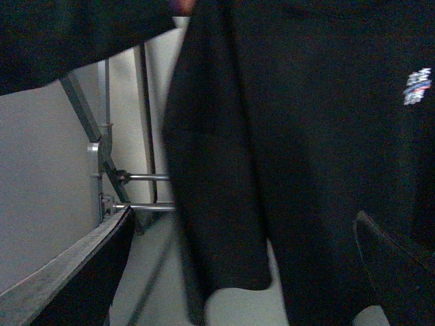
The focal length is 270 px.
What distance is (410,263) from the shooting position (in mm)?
74

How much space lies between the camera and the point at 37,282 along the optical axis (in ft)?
0.205

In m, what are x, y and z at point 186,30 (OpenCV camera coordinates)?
(-0.024, -0.105, 0.208)

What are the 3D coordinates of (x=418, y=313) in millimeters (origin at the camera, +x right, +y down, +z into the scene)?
(54, 39, 73)

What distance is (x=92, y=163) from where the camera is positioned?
0.872 m

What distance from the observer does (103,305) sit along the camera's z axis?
80mm

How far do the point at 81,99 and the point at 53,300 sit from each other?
79.5cm

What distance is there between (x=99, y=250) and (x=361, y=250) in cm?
8.7

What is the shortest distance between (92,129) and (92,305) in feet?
2.795

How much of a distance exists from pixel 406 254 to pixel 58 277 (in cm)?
9.1

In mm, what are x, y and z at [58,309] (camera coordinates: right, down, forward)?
(-36, 32, 60)

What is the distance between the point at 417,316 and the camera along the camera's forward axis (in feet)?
0.239

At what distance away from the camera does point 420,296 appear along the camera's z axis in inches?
2.82

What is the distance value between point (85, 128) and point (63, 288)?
86.1 centimetres

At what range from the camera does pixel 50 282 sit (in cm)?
6.2

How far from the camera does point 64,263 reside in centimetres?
6.8

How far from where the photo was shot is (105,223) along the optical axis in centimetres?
8.5
